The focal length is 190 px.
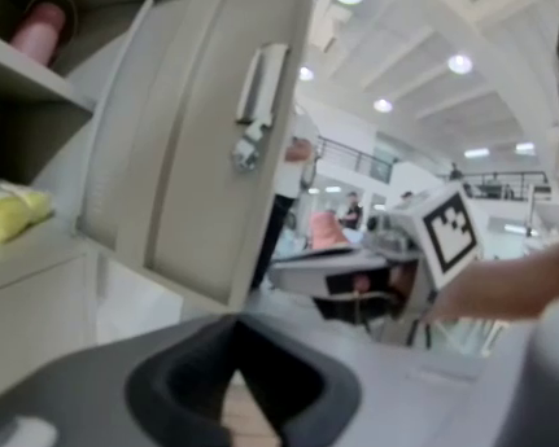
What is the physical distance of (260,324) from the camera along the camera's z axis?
96mm

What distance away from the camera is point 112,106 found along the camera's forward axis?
0.559 ft

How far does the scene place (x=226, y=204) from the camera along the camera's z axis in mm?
162

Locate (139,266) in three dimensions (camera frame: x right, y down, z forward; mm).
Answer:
(-143, 46, 166)

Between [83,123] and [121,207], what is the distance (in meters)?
0.195

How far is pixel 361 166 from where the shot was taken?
503.9 cm

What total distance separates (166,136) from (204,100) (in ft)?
0.170

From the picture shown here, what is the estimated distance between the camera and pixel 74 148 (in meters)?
0.192

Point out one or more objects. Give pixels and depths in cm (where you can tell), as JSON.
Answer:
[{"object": "metal handle", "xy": [258, 110], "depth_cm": 15.6}, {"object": "open locker door", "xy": [197, 134], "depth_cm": 16.1}, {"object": "pink cup", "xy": [40, 30]}]

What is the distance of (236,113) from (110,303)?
37.5 centimetres

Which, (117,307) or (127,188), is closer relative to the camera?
(127,188)

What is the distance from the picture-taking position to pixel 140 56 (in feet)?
0.538

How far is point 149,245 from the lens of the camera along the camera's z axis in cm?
16.8

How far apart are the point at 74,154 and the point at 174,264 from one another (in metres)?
0.268

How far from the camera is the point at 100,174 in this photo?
0.176 m

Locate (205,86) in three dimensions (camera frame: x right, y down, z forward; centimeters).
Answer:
(-6.7, -13.8, 15.9)
